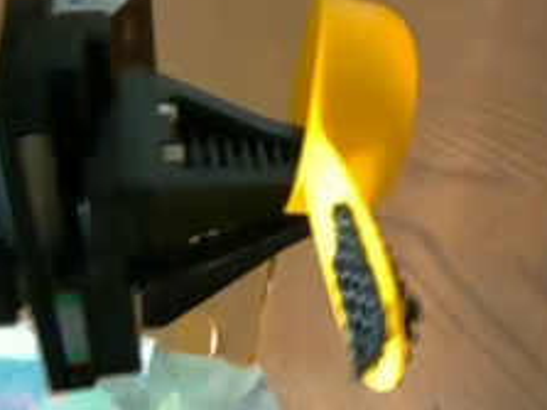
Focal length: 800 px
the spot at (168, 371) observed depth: 86.6 centimeters
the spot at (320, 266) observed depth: 69.7 centimeters
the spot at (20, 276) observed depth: 20.7 centimeters
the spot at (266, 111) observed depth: 81.3 centimeters
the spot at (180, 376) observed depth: 87.1 centimeters
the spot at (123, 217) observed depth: 20.1 centimeters
